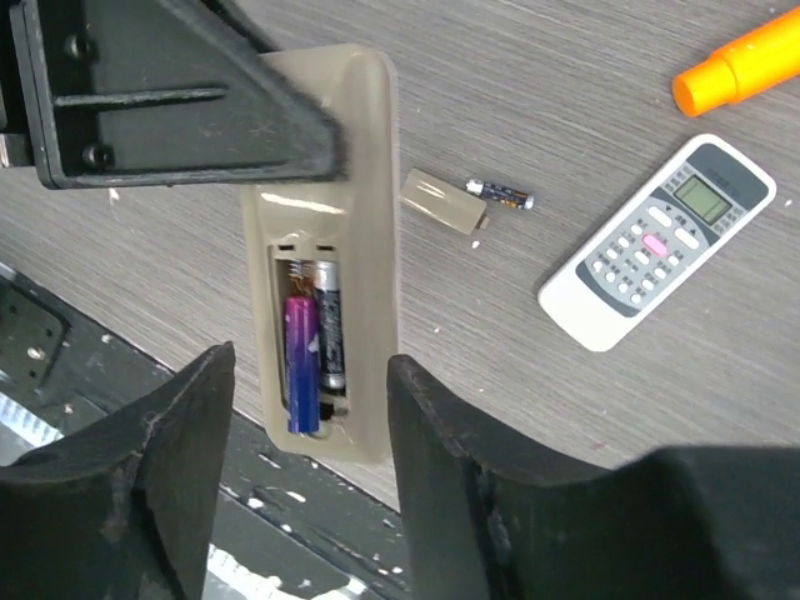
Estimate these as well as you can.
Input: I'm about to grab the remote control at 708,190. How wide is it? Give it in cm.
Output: 5.4 cm
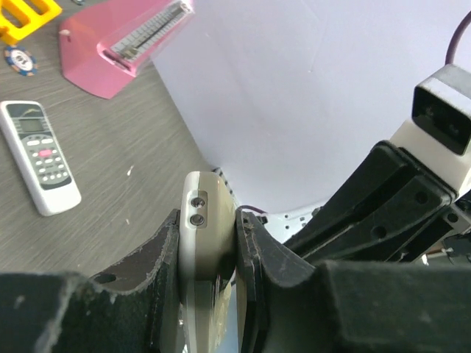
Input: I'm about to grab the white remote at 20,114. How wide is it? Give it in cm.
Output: 5.2 cm
